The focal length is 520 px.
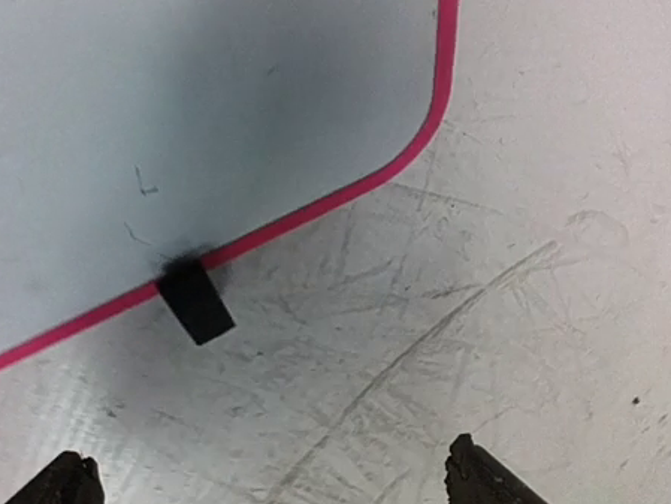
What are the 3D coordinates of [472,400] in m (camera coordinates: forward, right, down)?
(0.192, 0.054, 0.058)

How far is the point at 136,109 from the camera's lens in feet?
0.509

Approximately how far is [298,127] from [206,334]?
0.250 ft

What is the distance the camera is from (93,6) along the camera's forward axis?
0.475ft

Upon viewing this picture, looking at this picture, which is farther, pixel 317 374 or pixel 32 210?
pixel 317 374

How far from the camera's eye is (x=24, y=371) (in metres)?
0.147

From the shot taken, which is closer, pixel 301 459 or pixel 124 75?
pixel 124 75

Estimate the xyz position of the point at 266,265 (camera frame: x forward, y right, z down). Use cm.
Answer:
(17.0, -2.3, 0.5)

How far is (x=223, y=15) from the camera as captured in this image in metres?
0.162

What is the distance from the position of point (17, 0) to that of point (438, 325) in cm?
18.9

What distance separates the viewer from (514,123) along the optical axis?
19.9 centimetres

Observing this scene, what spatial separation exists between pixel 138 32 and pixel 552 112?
0.555 feet

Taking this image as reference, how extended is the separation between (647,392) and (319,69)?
0.712 ft

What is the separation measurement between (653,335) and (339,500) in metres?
0.169

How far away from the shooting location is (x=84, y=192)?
15.1cm

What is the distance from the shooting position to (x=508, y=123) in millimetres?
198

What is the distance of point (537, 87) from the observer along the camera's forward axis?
0.203 meters

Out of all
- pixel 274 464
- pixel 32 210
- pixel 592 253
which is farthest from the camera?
pixel 592 253

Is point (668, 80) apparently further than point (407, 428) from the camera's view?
Yes

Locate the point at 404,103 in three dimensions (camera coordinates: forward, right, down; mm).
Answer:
(185, 26, -54)

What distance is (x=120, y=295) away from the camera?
0.514ft

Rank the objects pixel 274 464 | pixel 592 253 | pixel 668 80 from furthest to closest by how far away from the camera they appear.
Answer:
pixel 668 80, pixel 592 253, pixel 274 464

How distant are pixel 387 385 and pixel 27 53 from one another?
0.170m
